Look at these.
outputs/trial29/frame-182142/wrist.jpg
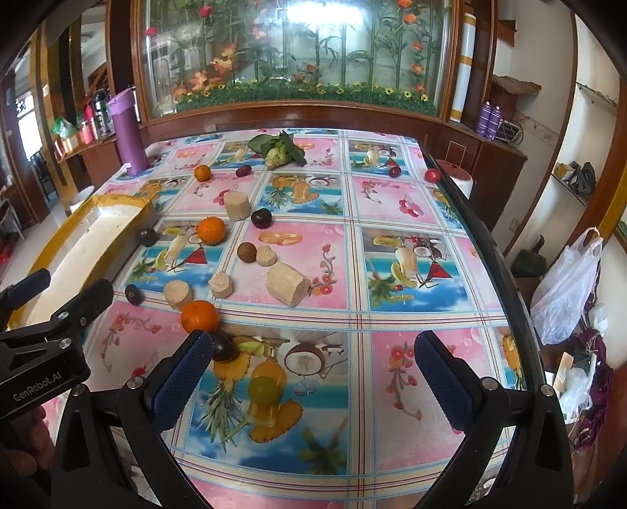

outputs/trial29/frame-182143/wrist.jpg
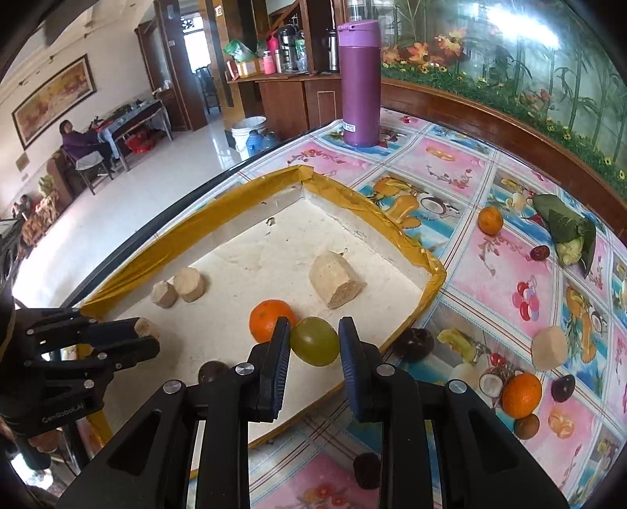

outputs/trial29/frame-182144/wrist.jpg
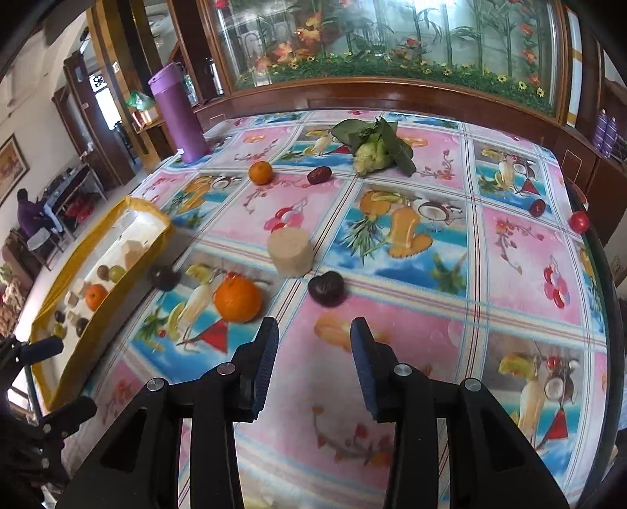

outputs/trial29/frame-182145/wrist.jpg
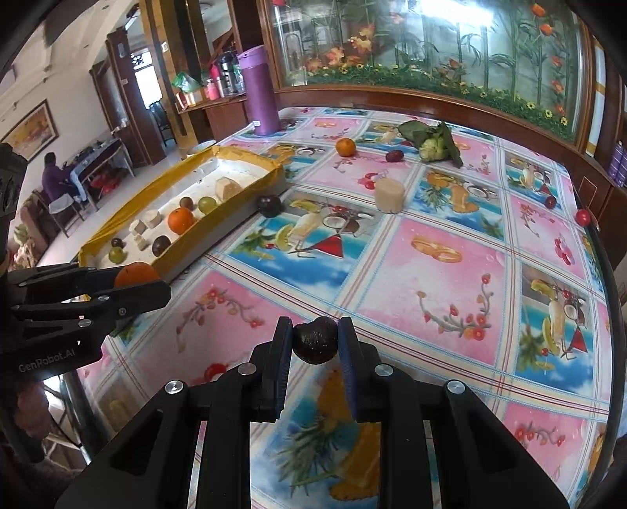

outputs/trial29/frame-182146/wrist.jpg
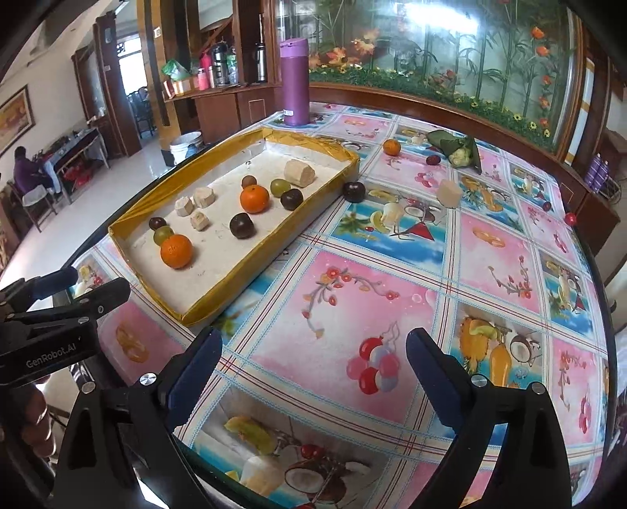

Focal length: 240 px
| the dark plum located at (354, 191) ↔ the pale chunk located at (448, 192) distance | 12.9 cm |
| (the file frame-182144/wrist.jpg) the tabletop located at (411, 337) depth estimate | 15.0 cm |
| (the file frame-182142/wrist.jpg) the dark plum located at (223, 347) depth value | 17.6 cm |
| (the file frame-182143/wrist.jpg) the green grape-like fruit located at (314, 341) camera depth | 11.0 cm |
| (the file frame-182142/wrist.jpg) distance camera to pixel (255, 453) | 13.1 cm |
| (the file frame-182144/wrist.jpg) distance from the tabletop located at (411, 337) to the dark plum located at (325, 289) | 6.9 cm |
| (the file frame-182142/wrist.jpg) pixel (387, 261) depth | 26.9 cm |
